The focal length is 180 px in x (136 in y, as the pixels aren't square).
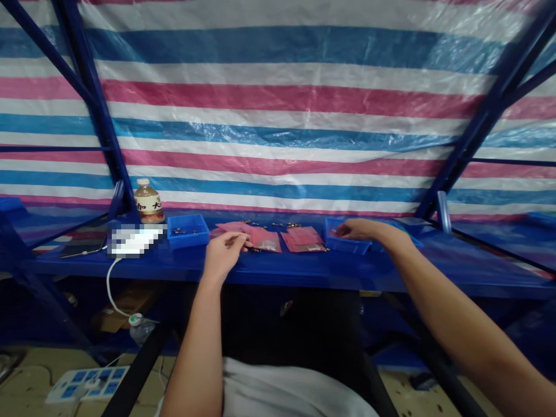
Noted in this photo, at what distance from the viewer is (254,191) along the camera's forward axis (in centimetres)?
71.8

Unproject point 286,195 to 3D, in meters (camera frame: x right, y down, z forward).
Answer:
(0.027, -0.067, 0.731)

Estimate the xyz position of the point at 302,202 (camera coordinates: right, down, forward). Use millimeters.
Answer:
(90, -29, 752)

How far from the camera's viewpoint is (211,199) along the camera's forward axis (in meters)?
0.700

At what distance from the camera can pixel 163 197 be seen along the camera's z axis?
69.2 centimetres

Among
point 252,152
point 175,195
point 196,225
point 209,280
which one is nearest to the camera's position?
point 209,280

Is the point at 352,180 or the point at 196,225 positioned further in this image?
the point at 352,180

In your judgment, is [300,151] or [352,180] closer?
[300,151]

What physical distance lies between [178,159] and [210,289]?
0.586 metres

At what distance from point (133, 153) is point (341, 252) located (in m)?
0.796

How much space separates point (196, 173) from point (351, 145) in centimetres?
54.7

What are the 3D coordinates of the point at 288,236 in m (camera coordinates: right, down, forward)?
(0.026, 0.105, 0.519)

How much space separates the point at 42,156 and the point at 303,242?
3.469 ft

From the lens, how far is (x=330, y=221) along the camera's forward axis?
0.601 metres

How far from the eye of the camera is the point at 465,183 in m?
0.797

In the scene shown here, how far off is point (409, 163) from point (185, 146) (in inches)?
30.73

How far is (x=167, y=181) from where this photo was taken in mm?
652

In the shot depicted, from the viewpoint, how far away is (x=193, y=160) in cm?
60.9

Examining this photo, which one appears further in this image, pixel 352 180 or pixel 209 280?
pixel 352 180

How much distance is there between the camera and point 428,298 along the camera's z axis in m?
0.314

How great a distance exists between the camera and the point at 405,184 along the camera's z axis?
0.752 metres

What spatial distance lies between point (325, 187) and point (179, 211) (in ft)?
1.964

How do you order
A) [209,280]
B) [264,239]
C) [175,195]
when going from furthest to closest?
[175,195]
[264,239]
[209,280]
